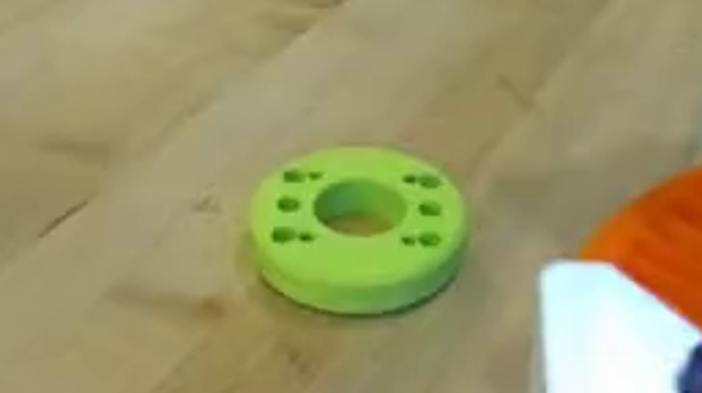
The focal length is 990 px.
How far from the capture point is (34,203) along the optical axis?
1.469 feet

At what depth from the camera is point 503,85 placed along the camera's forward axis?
1.723ft

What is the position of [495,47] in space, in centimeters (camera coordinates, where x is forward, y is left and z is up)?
(55.7, -8.2, 8.5)

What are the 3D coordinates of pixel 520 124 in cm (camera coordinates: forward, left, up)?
(49.8, -8.6, 3.7)

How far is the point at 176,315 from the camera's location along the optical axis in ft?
1.29

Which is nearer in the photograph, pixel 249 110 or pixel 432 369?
pixel 432 369

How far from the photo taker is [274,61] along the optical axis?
1.778 ft

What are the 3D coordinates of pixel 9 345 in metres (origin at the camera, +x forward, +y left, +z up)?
(0.385, 0.121, -0.053)

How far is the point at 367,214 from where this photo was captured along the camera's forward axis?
432 millimetres

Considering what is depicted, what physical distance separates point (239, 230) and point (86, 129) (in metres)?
0.11

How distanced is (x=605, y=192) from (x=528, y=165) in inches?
1.56

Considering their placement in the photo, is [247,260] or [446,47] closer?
[247,260]

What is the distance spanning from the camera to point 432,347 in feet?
1.25

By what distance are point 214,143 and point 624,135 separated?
0.20 m

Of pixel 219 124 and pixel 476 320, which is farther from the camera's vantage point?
pixel 219 124

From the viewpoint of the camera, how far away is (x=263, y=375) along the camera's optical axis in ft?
1.22

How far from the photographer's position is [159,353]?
1.247 feet

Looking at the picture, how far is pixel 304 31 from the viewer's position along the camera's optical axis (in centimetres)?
56.9

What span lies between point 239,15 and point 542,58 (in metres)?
0.18

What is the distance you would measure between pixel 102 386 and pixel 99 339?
0.86 inches

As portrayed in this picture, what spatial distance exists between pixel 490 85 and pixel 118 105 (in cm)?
18.8

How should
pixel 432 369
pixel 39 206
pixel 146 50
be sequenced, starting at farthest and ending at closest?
pixel 146 50, pixel 39 206, pixel 432 369

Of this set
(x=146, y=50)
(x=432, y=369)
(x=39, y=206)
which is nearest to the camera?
(x=432, y=369)
